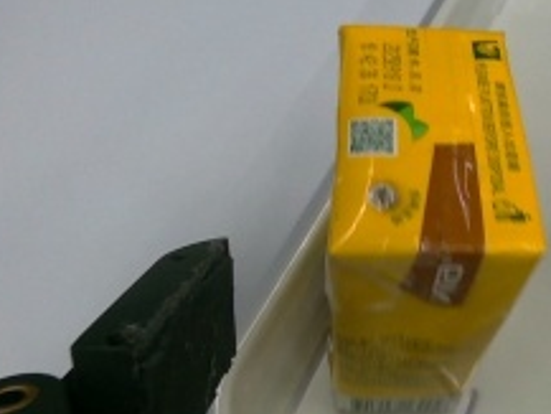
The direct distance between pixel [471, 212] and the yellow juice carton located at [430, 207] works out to 0.8 cm.
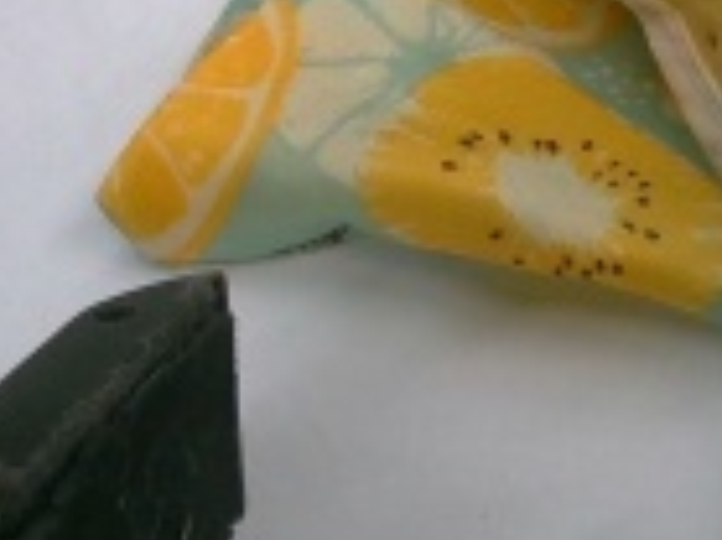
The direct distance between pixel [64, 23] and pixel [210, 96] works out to 4.9 cm.
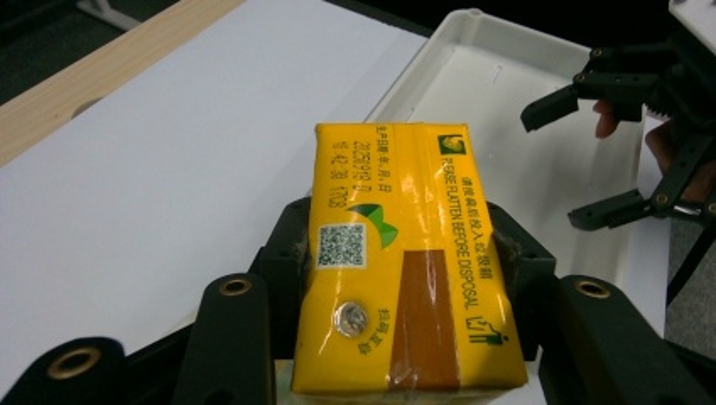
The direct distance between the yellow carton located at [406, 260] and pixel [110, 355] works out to 5.6 cm.
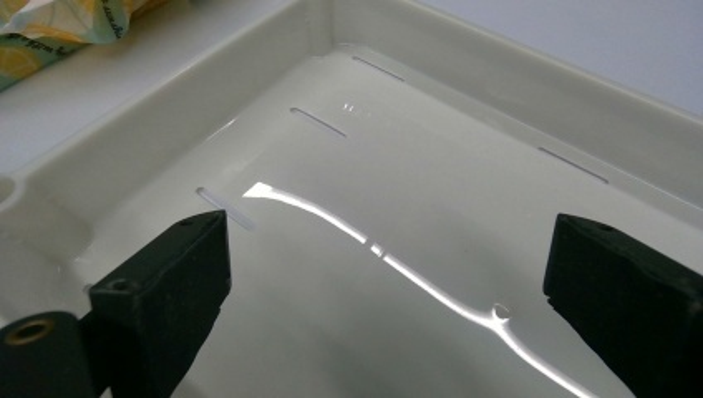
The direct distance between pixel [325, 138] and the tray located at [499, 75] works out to 9.2 cm.
